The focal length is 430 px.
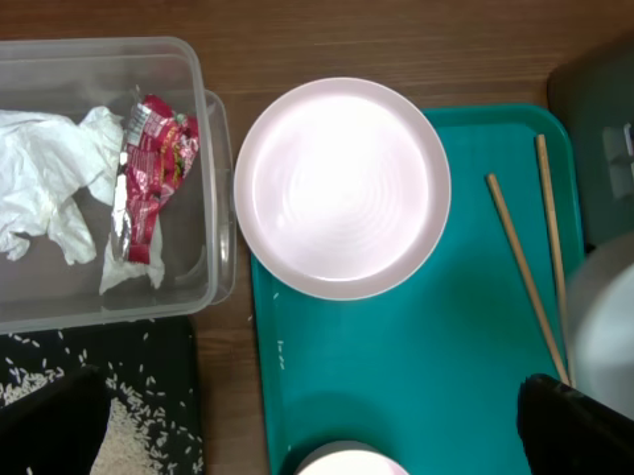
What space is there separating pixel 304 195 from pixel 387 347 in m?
0.158

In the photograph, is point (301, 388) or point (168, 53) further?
point (301, 388)

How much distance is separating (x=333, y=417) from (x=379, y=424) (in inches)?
1.69

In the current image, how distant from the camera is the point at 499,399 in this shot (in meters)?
0.398

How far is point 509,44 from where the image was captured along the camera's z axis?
417 millimetres

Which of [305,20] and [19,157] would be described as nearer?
[19,157]

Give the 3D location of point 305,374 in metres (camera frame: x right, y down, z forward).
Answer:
(-0.010, 0.123, 0.386)

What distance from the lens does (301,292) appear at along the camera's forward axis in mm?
363

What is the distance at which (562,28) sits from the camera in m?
0.423

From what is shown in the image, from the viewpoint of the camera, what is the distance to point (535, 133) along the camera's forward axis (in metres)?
0.411

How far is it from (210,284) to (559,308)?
1.054 ft

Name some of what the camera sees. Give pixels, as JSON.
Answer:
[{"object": "clear tub", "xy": [49, 310]}]

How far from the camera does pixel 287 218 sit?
0.374 m

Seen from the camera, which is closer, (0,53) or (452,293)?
(0,53)

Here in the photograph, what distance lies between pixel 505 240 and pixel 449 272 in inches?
2.45

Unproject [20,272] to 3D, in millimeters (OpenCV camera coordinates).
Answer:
(-258, 30, 370)

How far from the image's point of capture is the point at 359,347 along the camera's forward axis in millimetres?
391

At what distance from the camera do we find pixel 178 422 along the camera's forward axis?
14.64 inches
